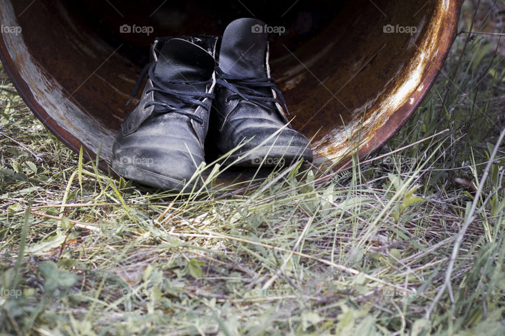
[request] Next, the distance between the shoe sole at <149, 177> and the spot at <147, 231>. Use centimeters.
[reply] 6.9cm
[request] Are the camera and the shoe sole at <149, 177> separated by more than 60cm? (yes/no)
[reply] yes
[request] What depth would a depth sensor at the camera report for the black leather shoe at <168, 114>? Use centimeters.
[reply] 110.3cm
[request] Give the depth of the shoe tongue at <183, 62> relative to the camera. Use centimeters.
[reply] 116.6cm
[request] depth of the spot at <417, 88>
Use centimeters.
[reply] 104.9cm
[request] Now find how far the spot at <475, 312> is from the black leather shoe at <168, 114>. Use centimeters.
[reply] 40.9cm
[request] What's the depth of the spot at <475, 312> in this frame? Use centimeters.
[reply] 89.0cm
[request] does the camera sit more than 130cm from the spot at <147, 231>
(yes/no)
[reply] no
